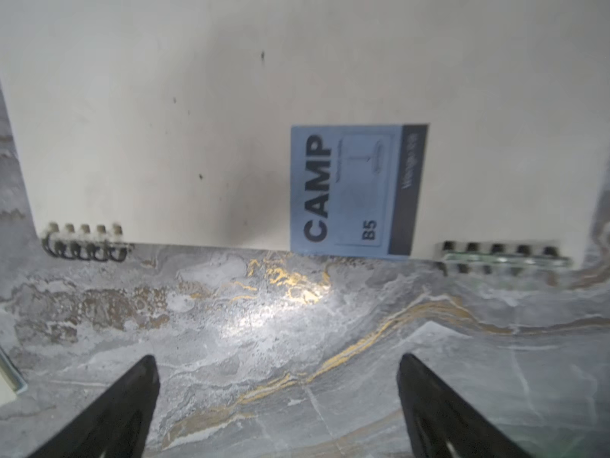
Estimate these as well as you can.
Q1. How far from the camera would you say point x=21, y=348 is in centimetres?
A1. 16.2

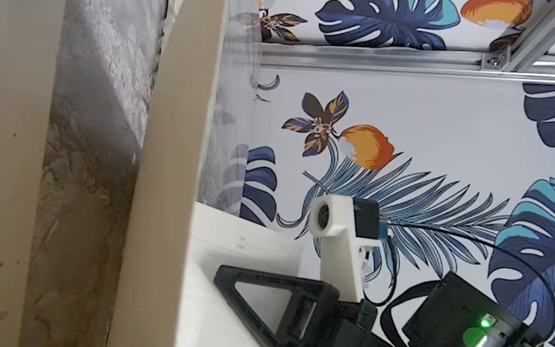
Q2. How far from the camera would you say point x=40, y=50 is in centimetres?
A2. 13.9

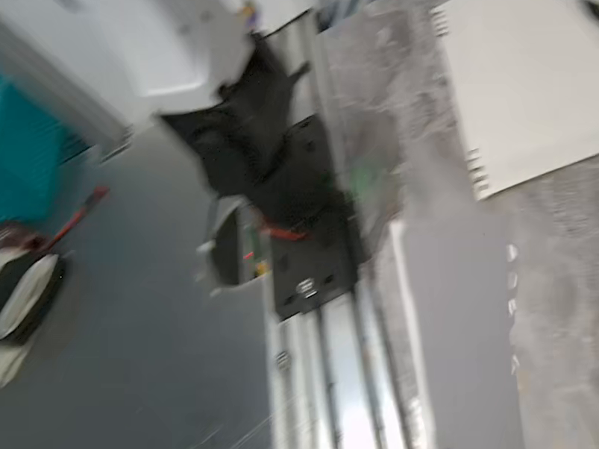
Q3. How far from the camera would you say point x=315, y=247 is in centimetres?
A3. 41.0

